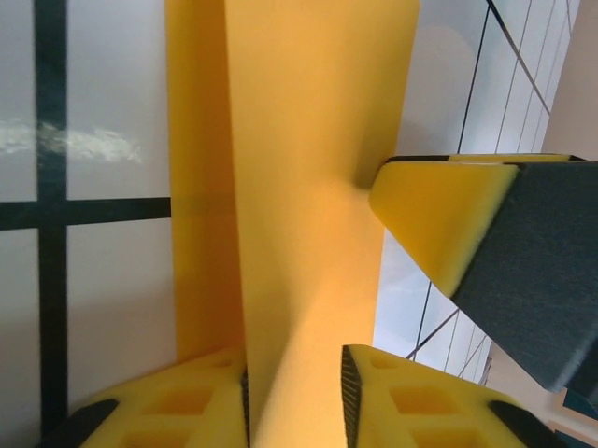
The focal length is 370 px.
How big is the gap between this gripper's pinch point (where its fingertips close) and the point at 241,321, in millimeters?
18

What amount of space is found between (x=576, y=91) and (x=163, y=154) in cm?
65.2

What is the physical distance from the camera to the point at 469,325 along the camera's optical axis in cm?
36.9

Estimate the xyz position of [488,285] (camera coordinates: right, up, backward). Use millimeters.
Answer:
(46, -14, -88)

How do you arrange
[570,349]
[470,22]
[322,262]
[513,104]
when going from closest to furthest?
[570,349], [322,262], [470,22], [513,104]

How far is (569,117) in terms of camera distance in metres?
0.533

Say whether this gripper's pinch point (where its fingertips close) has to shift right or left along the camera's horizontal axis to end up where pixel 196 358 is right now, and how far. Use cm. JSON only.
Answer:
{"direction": "left", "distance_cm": 2.3}

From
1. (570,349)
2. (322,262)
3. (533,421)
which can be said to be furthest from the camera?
(322,262)

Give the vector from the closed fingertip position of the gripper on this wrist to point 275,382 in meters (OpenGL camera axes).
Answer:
(-0.008, -0.011, -0.012)

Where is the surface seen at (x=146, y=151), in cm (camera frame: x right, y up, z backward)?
(-2.6, 1.3, -6.4)

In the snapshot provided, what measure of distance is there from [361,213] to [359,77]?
1.72 inches

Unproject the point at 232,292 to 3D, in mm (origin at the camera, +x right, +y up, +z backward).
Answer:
(-16, -16, -89)

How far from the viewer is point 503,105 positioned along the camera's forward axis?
0.267 m

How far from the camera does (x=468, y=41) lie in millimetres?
178

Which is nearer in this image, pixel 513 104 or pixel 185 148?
pixel 185 148

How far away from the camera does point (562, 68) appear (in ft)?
1.587

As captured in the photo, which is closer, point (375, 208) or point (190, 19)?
point (190, 19)

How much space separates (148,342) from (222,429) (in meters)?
0.024

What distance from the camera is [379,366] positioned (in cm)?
7.8

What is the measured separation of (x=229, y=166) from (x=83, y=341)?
0.042m

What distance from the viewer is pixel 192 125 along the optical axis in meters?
0.070

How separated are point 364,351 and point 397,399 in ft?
0.055

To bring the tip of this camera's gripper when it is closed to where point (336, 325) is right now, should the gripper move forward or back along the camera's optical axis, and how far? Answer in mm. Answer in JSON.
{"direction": "forward", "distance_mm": 38}

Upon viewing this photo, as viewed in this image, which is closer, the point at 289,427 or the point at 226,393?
the point at 226,393

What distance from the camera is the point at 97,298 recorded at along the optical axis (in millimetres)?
63

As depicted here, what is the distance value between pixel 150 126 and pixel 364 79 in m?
0.071

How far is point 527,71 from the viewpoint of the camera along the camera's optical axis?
309 millimetres
